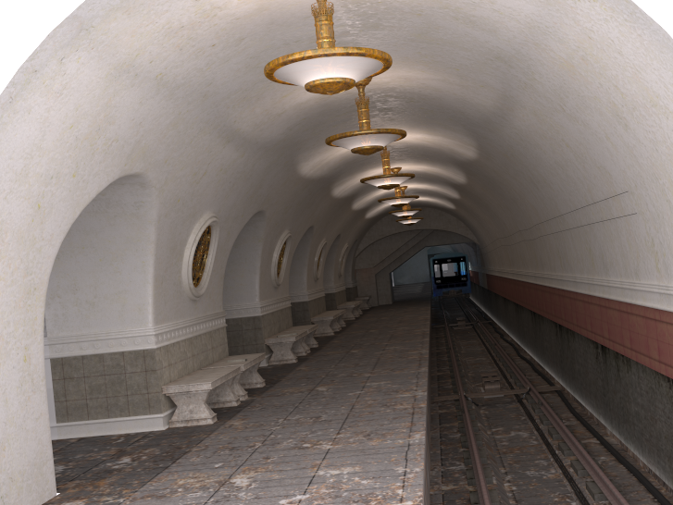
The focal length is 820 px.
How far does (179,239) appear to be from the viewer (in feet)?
34.6

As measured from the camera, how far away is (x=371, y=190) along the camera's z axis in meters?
23.1

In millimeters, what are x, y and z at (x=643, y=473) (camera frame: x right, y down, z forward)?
(3565, 2563, 9287)

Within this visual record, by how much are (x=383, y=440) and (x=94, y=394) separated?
3948 mm

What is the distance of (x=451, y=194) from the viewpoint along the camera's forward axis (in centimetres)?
2482

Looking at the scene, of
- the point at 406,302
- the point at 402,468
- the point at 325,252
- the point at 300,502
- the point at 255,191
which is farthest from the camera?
the point at 406,302

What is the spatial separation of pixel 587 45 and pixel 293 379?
8305 mm

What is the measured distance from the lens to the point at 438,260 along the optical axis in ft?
153

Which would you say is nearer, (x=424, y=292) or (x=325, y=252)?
(x=325, y=252)

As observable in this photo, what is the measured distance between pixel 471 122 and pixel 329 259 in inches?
628

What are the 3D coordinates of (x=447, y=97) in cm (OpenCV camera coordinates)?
(148, -206, 1088)

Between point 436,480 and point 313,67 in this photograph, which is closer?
point 313,67

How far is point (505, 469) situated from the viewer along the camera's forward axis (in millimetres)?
10613

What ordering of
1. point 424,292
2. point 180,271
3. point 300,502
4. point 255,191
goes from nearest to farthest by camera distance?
point 300,502, point 180,271, point 255,191, point 424,292

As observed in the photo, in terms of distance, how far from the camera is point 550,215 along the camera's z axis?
524 inches

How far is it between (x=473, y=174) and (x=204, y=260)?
25.3ft

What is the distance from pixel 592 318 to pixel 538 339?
7.76 m

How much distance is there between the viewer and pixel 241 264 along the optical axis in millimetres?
15817

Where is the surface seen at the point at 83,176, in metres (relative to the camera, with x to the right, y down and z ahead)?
(-2.19, -0.66, 7.31)

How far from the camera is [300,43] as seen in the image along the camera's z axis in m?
8.23

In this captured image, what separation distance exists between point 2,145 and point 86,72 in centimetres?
84

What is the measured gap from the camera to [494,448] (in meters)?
11.9

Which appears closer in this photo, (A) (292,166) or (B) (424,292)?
(A) (292,166)
